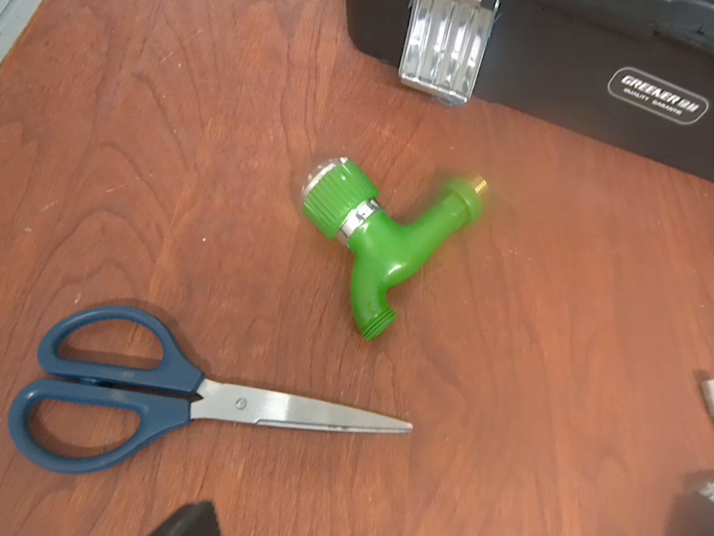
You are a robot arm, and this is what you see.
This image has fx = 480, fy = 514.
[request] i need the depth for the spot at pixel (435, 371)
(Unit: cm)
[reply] Its depth is about 24.9 cm.
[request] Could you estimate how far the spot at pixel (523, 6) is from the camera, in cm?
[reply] Approximately 24.4 cm.
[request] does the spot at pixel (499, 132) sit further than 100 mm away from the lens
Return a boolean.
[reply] true
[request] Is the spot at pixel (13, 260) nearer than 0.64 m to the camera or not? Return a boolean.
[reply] true
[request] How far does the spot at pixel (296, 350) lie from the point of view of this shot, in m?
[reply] The depth is 0.253 m.
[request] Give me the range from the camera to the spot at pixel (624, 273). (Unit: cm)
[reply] Around 27.2 cm.
